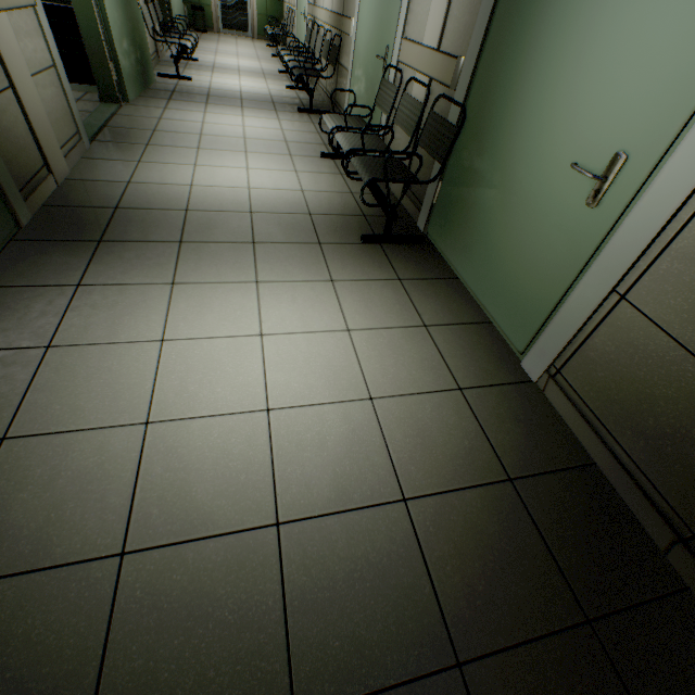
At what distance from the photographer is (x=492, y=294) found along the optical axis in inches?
89.3

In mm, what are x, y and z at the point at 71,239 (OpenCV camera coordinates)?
(-1839, -719, 2312)

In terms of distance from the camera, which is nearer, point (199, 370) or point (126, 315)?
point (199, 370)

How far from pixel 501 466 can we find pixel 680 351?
2.64 ft

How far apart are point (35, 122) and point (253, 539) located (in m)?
3.28

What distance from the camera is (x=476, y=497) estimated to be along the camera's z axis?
1440 millimetres

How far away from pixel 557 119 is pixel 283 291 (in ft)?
5.63

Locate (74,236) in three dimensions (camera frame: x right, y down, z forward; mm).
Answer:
(-1842, -751, 2344)

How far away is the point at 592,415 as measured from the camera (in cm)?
166

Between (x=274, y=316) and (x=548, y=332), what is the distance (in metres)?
1.52

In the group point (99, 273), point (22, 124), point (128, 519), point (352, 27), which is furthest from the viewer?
point (352, 27)

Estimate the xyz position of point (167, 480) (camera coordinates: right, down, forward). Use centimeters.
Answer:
(-68, 51, 132)

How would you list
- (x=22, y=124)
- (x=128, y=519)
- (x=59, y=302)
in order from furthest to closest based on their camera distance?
(x=22, y=124) > (x=59, y=302) > (x=128, y=519)

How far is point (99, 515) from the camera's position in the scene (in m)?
1.21

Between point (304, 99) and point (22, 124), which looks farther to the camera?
point (304, 99)

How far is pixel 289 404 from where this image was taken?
1.64 m

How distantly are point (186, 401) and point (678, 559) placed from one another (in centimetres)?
210

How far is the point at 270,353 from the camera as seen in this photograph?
185 centimetres

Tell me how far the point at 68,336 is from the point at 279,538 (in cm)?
146

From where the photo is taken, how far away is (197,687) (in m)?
0.95

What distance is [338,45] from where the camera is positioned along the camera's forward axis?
5.38 meters

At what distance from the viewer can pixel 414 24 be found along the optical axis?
121 inches

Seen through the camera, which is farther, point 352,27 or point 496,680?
point 352,27
